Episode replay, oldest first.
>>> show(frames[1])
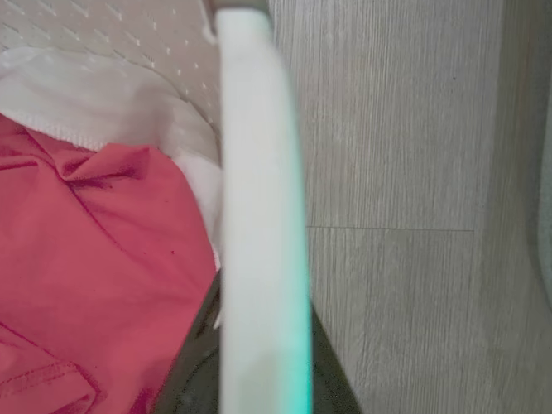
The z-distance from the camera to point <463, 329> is 34 cm.
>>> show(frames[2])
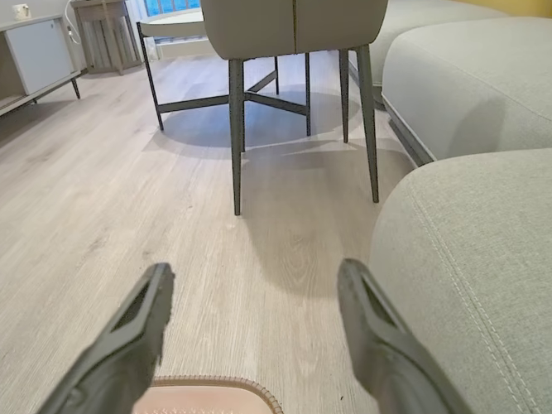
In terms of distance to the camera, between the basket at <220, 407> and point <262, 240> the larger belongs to point <262, 240>.
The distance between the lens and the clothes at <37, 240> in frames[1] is 15 cm.
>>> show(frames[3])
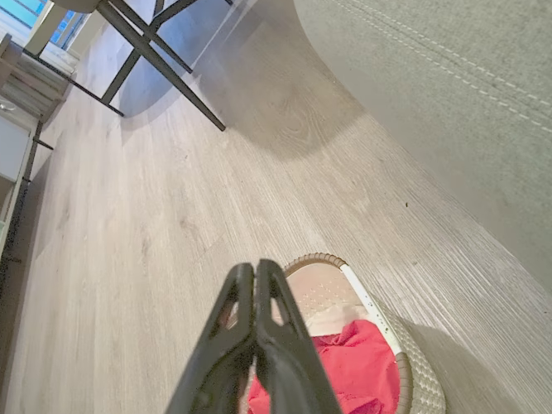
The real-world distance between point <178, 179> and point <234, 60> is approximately 42 cm.
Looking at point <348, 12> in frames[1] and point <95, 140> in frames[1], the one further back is point <348, 12> in frames[1].
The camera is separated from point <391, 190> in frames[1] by 33 cm.
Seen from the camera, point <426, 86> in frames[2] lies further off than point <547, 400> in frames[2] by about 85 cm.
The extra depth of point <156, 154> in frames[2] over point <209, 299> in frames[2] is 76 cm.
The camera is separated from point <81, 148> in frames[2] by 176 cm.
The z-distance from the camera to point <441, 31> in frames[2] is 127 cm.
